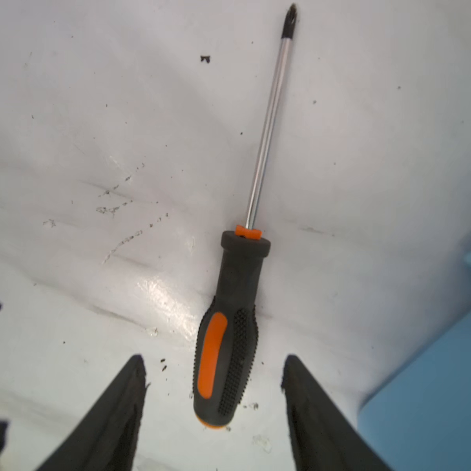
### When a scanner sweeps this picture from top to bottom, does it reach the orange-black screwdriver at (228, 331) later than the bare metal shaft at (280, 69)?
yes

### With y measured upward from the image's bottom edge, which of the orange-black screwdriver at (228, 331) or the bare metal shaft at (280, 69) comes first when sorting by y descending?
the bare metal shaft

